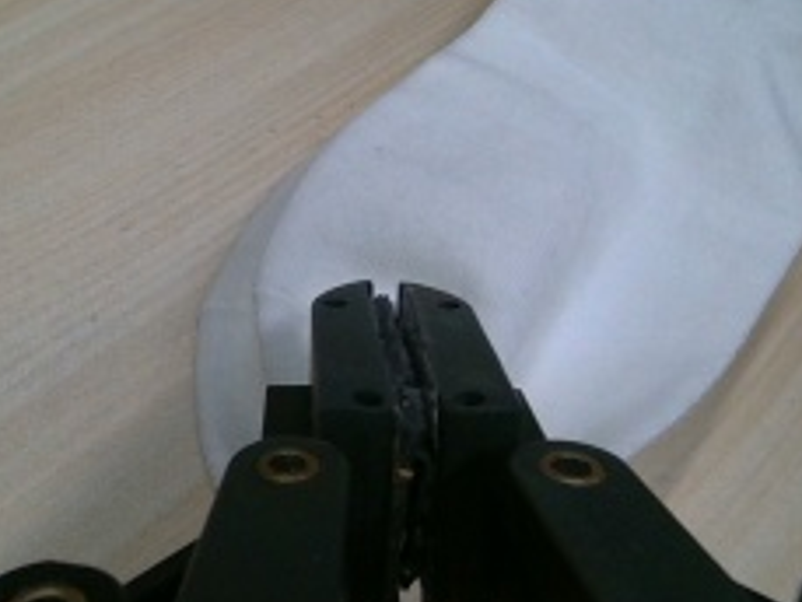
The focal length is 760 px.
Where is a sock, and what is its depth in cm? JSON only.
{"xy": [586, 176], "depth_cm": 15.3}
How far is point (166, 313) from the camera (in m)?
0.137
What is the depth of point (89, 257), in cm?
13.9
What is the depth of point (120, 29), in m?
0.165
